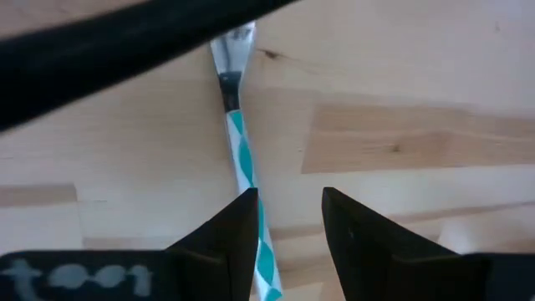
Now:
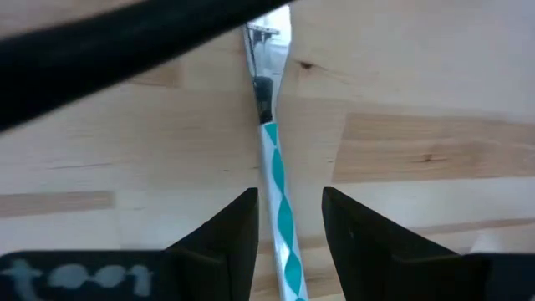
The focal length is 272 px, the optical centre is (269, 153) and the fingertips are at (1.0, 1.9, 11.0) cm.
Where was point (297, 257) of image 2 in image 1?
[269, 248]
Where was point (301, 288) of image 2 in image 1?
[274, 279]
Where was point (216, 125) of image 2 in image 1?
[178, 114]
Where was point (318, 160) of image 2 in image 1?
[288, 150]
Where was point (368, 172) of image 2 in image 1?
[339, 162]
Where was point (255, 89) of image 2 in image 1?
[218, 78]
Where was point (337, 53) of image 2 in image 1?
[303, 43]
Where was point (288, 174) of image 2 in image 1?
[256, 164]
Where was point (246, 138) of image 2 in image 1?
[210, 128]
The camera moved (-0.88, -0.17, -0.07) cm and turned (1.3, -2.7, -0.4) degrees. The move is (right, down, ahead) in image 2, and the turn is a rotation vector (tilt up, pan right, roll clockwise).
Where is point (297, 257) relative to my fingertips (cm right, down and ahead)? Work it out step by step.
Match in image 1: (269, 248)
Lens distortion: small
Without the rotation = (269, 248) rotated by (-1.3, 2.7, 0.4) degrees = (281, 255)
Shift in x = 281 - 297 = -16 px
Pixels from centre = 281 - 269 = 12 px
Depth = (focal length * move right - pixels from centre * move ahead) / shift = (272 * (-0.88) - 12 * (-0.07)) / (-16) = (-239.36 - (-0.84)) / (-16) = -238.52 / (-16) = 14.9 cm
Right of the camera = (x - centre x) * depth / focal length = (297 - 269) * 14.9 / 272 = 1.5 cm
Down from the camera = (y - centre y) * depth / focal length = (257 - 153) * 14.9 / 272 = 5.7 cm
Offset = (right, down, depth) - fingertips = (1.5, 5.7, 14.9) - (1.0, 1.9, 11.0) = (0.5, 3.8, 3.9) cm
Between the fingers? no
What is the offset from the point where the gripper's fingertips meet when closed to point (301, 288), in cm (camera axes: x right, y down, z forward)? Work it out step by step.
Match in image 1: (274, 279)
Lens distortion: small
Without the rotation = (274, 279) rotated by (-1.3, 2.7, 0.4) degrees = (286, 287)
Shift in x = 286 - 301 = -15 px
Pixels from centre = 286 - 269 = 17 px
Depth = (focal length * move right - pixels from centre * move ahead) / shift = (272 * (-0.88) - 17 * (-0.07)) / (-15) = (-239.36 - (-1.19)) / (-15) = -238.17 / (-15) = 15.9 cm
Right of the camera = (x - centre x) * depth / focal length = (301 - 269) * 15.9 / 272 = 1.9 cm
Down from the camera = (y - centre y) * depth / focal length = (288 - 153) * 15.9 / 272 = 7.9 cm
Offset = (right, down, depth) - fingertips = (1.9, 7.9, 15.9) - (1.0, 1.9, 11.0) = (0.9, 6.0, 4.9) cm
Between the fingers? no
